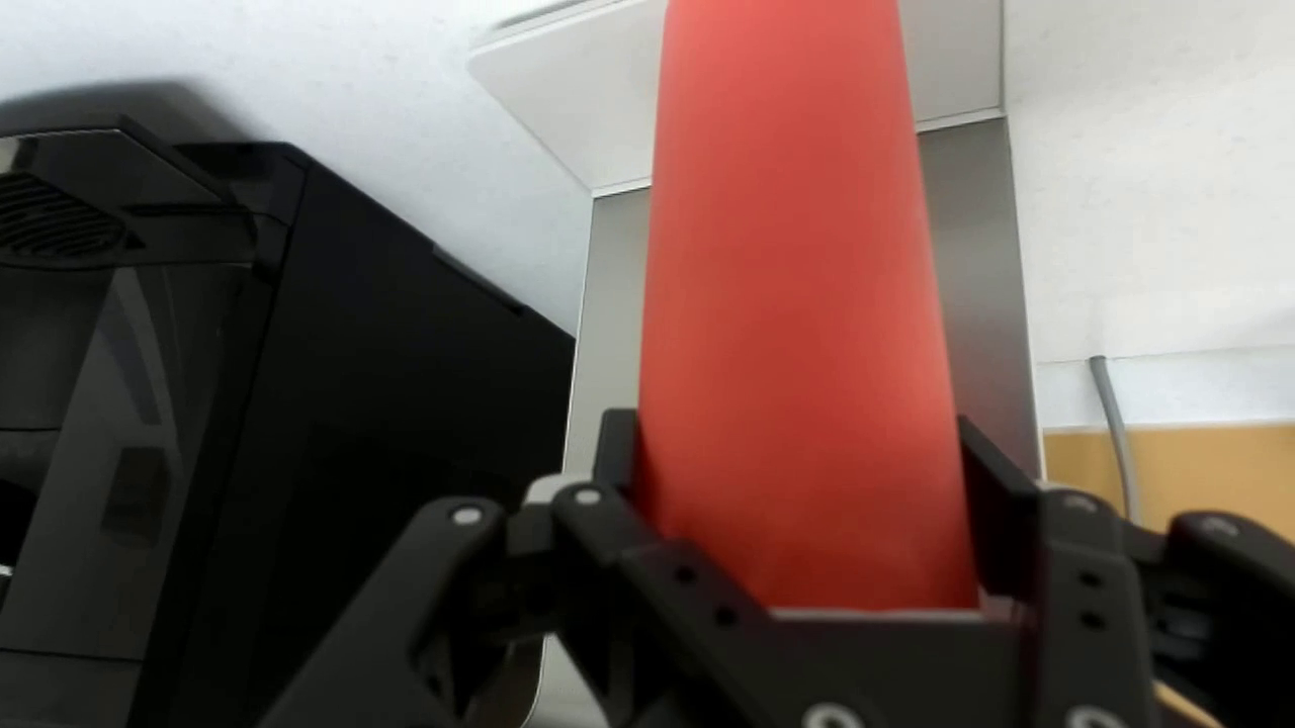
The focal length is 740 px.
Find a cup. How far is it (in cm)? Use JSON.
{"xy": [793, 284], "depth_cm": 14.0}
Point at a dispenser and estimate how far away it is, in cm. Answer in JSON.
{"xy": [611, 334], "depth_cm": 32.5}
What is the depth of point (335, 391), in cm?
37.8
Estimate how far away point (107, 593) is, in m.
0.30
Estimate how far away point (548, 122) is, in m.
0.30
